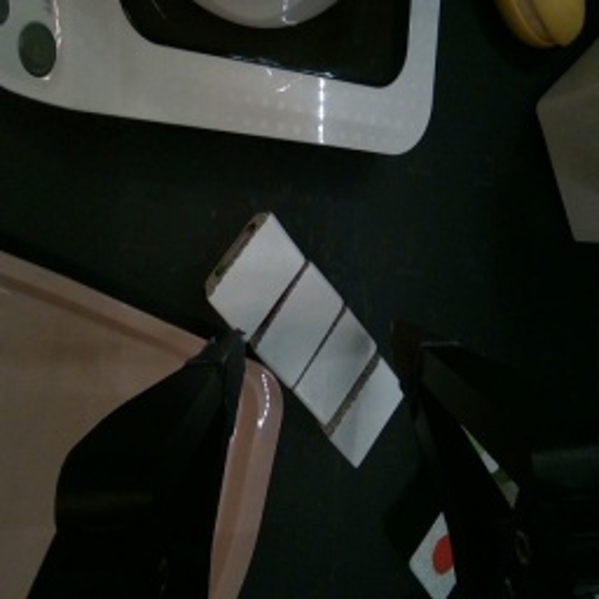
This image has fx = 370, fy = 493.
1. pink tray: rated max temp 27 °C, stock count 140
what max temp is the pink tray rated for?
The pink tray is rated for a max of 27 °C.
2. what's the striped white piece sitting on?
It's sitting on the black surface.
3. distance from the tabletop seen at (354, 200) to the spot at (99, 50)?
12.2 centimetres
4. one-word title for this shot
Gripping
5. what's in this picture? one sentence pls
A dark view from a gripper shows its black jaws around a white block with dark stripes on a black surface, with a pink tray and a pale appliance-like object nearby.
